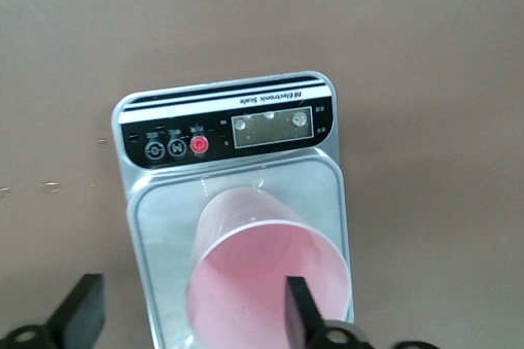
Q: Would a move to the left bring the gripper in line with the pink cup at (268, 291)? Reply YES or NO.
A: NO
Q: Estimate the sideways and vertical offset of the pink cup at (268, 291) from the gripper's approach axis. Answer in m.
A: Go 0.041m right and 0.039m down.
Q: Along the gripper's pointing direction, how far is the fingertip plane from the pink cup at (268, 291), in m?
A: Still 0.081m.
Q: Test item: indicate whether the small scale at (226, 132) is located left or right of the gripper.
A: I'd say right.
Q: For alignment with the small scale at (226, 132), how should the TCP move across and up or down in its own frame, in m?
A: Shift 0.015m right and 0.059m up.
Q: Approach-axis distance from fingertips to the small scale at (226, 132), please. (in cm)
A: About 10.7cm along the axis.
